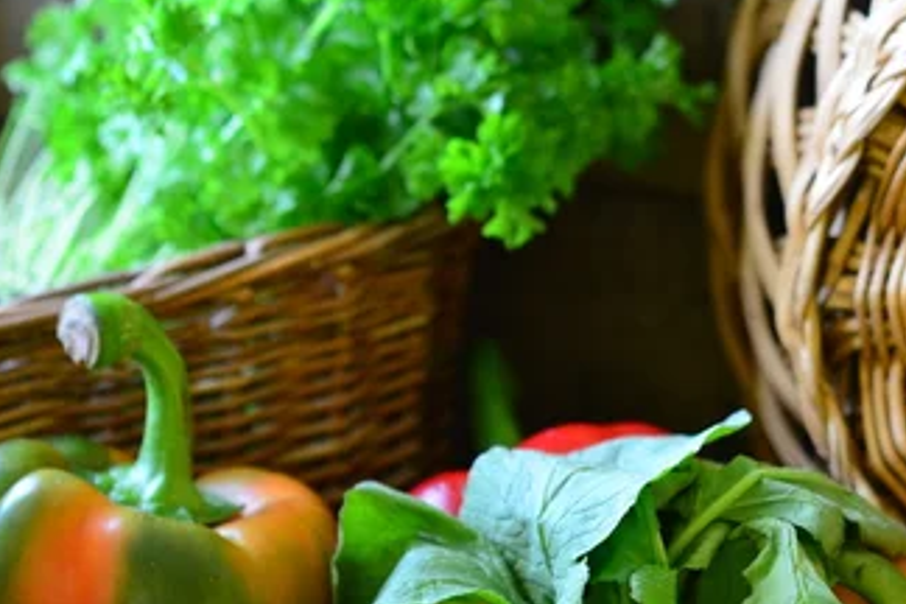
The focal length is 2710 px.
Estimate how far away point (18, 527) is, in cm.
55.6
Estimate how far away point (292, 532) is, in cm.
58.0
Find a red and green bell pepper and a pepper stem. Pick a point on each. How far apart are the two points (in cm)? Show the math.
Red and green bell pepper: at (121, 580), depth ≈ 55.4 cm
Pepper stem: at (163, 404), depth ≈ 57.8 cm
Gap in the image plane ≈ 3.6 cm
Depth gap = 57.8 - 55.4 = 2.4 cm
Distance = sqrt(gap in the image plane^2 + depth gap^2) = sqrt(3.6^2 + 2.4^2) = 4.3 cm
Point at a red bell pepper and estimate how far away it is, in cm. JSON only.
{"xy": [507, 432], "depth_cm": 69.0}
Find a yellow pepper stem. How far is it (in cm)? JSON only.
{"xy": [882, 585], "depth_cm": 54.5}
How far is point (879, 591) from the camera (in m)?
0.545
